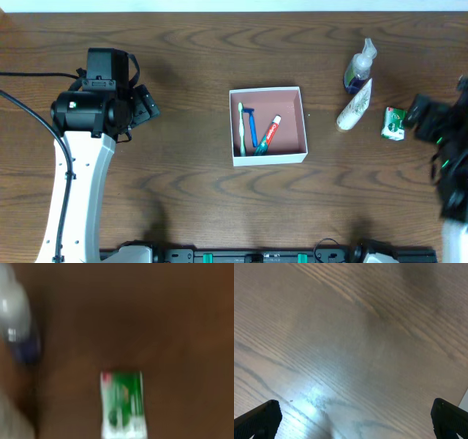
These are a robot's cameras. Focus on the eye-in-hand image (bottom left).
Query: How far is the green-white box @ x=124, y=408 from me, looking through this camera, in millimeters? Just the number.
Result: 417
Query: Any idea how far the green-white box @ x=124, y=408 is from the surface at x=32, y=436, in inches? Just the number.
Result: 4.6
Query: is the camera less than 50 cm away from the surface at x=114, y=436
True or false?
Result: True
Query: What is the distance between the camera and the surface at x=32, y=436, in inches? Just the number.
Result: 15.7
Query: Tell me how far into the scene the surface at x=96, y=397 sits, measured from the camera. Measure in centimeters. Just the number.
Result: 45.0
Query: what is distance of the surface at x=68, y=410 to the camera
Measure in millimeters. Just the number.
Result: 441
